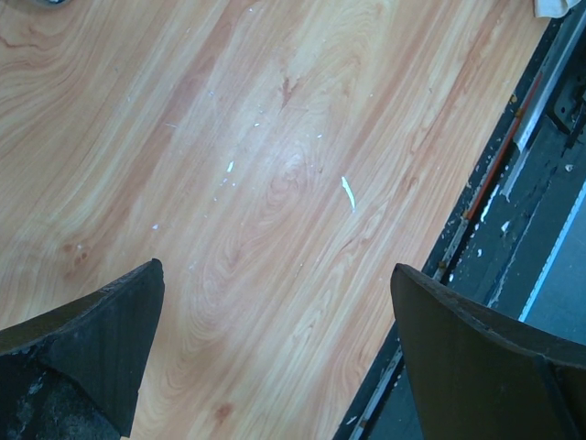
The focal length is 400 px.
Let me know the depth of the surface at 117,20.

0.255 m.

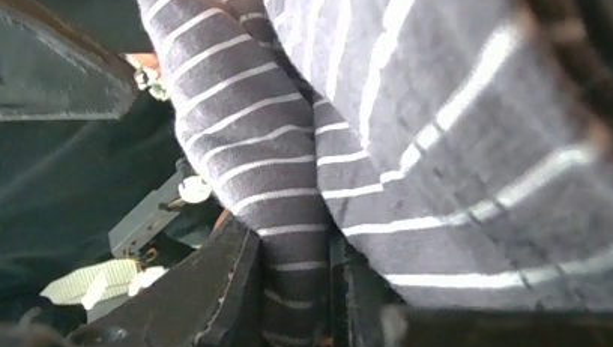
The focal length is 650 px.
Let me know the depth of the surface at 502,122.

0.071 m.

